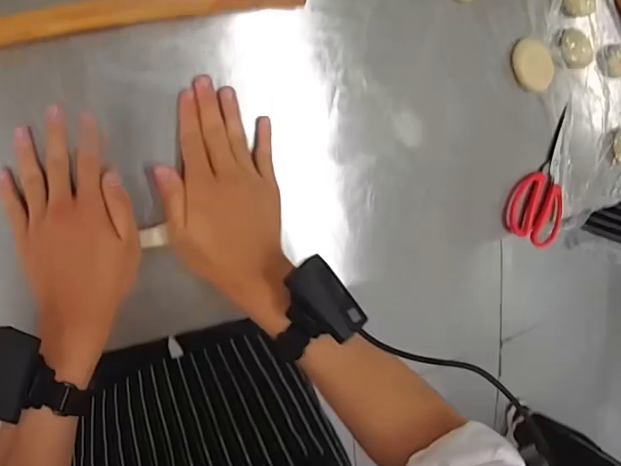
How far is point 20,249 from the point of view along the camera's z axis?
387 millimetres

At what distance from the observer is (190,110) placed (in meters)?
0.440

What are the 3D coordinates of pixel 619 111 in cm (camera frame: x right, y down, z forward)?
(46.2, -17.3, 64.8)

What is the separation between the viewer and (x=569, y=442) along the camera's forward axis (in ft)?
5.405

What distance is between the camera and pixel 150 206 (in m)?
0.446

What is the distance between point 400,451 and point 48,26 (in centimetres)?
47.6

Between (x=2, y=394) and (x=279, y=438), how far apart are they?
42.2cm

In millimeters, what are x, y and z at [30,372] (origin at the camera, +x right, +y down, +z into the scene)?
(-202, 104, 329)

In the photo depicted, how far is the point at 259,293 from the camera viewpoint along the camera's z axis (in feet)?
1.418

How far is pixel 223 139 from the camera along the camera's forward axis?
449 millimetres

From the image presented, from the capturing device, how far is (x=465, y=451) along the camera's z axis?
0.358 metres

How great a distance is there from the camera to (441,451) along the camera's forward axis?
1.204 ft

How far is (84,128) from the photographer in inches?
16.10

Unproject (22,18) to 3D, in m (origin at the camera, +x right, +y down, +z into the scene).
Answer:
(-0.244, -0.188, 0.368)
